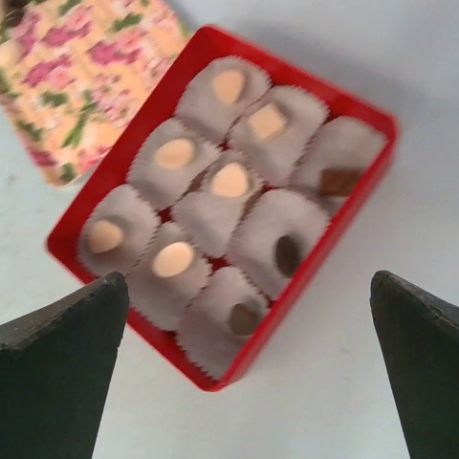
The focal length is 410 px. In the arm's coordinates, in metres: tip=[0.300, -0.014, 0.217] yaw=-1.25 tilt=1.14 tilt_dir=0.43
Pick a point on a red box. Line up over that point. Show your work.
Red box: at (213, 43)
Where the gripper would land: (309, 309)
Gap right in the picture ≈ -0.072 m
Gap up in the picture ≈ 0.237 m
Picture right, in the arm's axes = (cos(yaw), sin(yaw)) = (cos(-1.25), sin(-1.25)) = (0.315, -0.949)
Picture up, in the arm's axes = (-sin(yaw), cos(yaw)) = (0.949, 0.315)
Move = gap right × picture right + gap up × picture up = -0.072 × (0.315, -0.949) + 0.237 × (0.949, 0.315) = (0.202, 0.143) m
Goal = tip + move = (0.300, -0.014) + (0.202, 0.143) = (0.502, 0.129) m
Distance to move = √(0.202² + 0.143²) = 0.247 m
Lined up already (within 0.02 m)? 0.247 ≥ 0.02, so no
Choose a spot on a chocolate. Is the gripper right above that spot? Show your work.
Chocolate: at (337, 179)
Where the gripper would land: (309, 309)
Gap right in the picture ≈ 0.030 m
Gap up in the picture ≈ 0.106 m
Picture right, in the arm's axes = (cos(yaw), sin(yaw)) = (cos(-1.25), sin(-1.25)) = (0.315, -0.949)
Picture up, in the arm's axes = (-sin(yaw), cos(yaw)) = (0.949, 0.315)
Move = gap right × picture right + gap up × picture up = 0.030 × (0.315, -0.949) + 0.106 × (0.949, 0.315) = (0.110, 0.005) m
Goal = tip + move = (0.300, -0.014) + (0.110, 0.005) = (0.410, -0.009) m
Distance to move = √(0.110² + 0.005²) = 0.110 m
Lined up (within 0.02 m)? 0.110 ≥ 0.02, so no
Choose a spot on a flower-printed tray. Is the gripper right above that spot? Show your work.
Flower-printed tray: at (72, 66)
Where the gripper would land: (309, 309)
Gap right in the picture ≈ -0.255 m
Gap up in the picture ≈ 0.273 m
Picture right, in the arm's axes = (cos(yaw), sin(yaw)) = (cos(-1.25), sin(-1.25)) = (0.315, -0.949)
Picture up, in the arm's axes = (-sin(yaw), cos(yaw)) = (0.949, 0.315)
Move = gap right × picture right + gap up × picture up = -0.255 × (0.315, -0.949) + 0.273 × (0.949, 0.315) = (0.179, 0.328) m
Goal = tip + move = (0.300, -0.014) + (0.179, 0.328) = (0.479, 0.314) m
Distance to move = √(0.179² + 0.328²) = 0.374 m
Lined up (within 0.02 m)? 0.374 ≥ 0.02, so no
